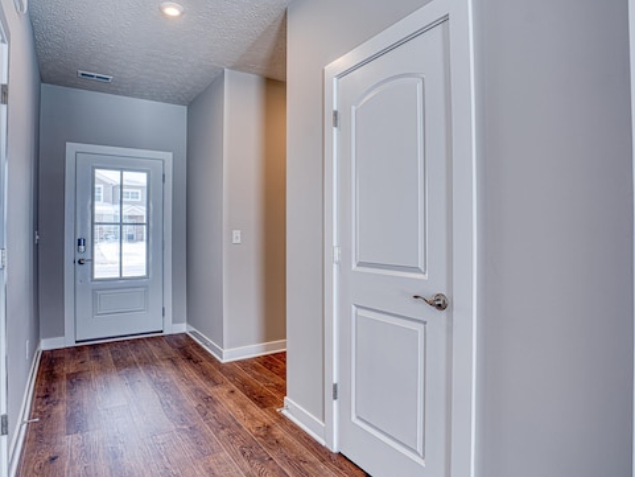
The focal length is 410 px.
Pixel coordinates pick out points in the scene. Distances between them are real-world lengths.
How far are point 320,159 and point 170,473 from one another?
1.82m

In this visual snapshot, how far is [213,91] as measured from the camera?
162 inches

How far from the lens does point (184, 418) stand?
2.70 metres

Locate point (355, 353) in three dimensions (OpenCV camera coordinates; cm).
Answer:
(20, 59, 215)

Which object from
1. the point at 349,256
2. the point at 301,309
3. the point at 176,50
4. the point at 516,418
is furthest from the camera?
the point at 176,50

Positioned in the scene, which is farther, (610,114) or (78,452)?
(78,452)

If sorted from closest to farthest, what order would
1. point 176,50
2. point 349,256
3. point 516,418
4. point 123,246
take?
point 516,418 → point 349,256 → point 176,50 → point 123,246

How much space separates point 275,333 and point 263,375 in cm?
67

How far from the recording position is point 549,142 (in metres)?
1.27

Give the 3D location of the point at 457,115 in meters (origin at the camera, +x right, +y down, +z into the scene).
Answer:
(0.52, -0.46, 1.54)

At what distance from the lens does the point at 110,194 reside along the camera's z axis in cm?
448

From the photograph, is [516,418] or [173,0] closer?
[516,418]

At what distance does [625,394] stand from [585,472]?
0.91 feet

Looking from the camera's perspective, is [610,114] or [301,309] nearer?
[610,114]

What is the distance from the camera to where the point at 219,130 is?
393cm

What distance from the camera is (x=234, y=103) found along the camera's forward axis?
3.86 m

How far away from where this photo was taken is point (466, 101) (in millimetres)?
1502

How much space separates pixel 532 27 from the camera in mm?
1304

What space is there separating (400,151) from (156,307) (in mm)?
3852

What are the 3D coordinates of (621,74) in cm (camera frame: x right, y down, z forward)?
(81, -44, 109)

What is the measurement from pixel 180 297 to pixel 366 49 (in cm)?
377

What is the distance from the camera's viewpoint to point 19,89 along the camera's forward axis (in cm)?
238

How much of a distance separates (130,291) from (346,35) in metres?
3.70
